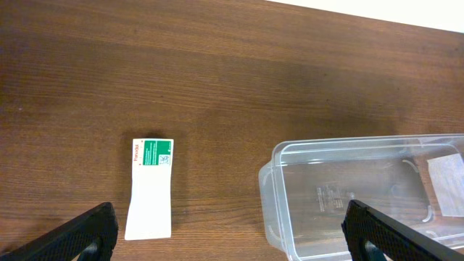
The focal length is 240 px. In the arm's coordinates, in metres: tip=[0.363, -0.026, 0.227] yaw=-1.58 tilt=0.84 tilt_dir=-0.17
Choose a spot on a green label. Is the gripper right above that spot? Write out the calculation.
Green label: at (156, 148)
Where the gripper would land: (198, 219)
Error right in the picture ≈ -0.060 m
Error up in the picture ≈ 0.085 m
Picture right, in the arm's axes = (cos(yaw), sin(yaw)) = (cos(-1.58), sin(-1.58)) = (-0.009, -1.000)
Picture up, in the arm's axes = (-sin(yaw), cos(yaw)) = (1.000, -0.009)
Move = error right × picture right + error up × picture up = -0.060 × (-0.009, -1.000) + 0.085 × (1.000, -0.009) = (0.086, 0.059) m
Goal = tip + move = (0.363, -0.026) + (0.086, 0.059) = (0.449, 0.033) m
Distance to move = √(0.086² + 0.059²) = 0.104 m
Lined up (within 0.02 m)? 0.104 ≥ 0.02, so no
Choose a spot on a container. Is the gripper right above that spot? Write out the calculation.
Container: at (399, 172)
Where the gripper would land: (198, 219)
Error right in the picture ≈ 0.335 m
Error up in the picture ≈ 0.078 m
Picture right, in the arm's axes = (cos(yaw), sin(yaw)) = (cos(-1.58), sin(-1.58)) = (-0.009, -1.000)
Picture up, in the arm's axes = (-sin(yaw), cos(yaw)) = (1.000, -0.009)
Move = error right × picture right + error up × picture up = 0.335 × (-0.009, -1.000) + 0.078 × (1.000, -0.009) = (0.075, -0.336) m
Goal = tip + move = (0.363, -0.026) + (0.075, -0.336) = (0.438, -0.362) m
Distance to move = √(0.075² + (-0.336)²) = 0.344 m
Lined up (within 0.02 m)? 0.344 ≥ 0.02, so no
